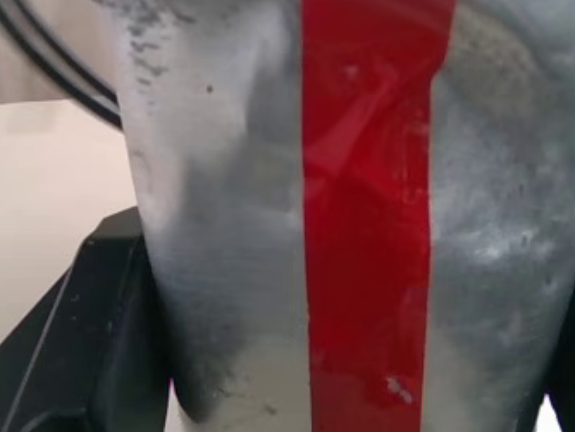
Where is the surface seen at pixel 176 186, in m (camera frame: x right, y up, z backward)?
(-0.010, 0.003, -0.062)

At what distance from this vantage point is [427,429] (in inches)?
2.83

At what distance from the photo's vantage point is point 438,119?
0.056 metres

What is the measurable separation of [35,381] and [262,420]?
2.4 centimetres

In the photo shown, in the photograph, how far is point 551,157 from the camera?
6.0cm

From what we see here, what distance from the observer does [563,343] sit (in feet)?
0.254

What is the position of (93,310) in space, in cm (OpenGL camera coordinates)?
(-1.9, -0.9, -6.7)

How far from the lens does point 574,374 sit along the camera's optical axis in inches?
2.97

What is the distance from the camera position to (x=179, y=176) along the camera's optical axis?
6.2 cm

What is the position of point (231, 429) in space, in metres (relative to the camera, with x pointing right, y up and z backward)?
(-0.006, -0.024, -0.076)

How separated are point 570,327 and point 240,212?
0.133 ft

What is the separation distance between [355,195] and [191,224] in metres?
0.016

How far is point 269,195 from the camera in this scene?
59 millimetres

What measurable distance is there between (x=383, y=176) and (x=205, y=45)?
0.061 feet

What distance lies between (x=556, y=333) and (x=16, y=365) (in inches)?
2.19

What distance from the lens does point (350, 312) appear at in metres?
0.063

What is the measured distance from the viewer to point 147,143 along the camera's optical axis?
6.2 centimetres
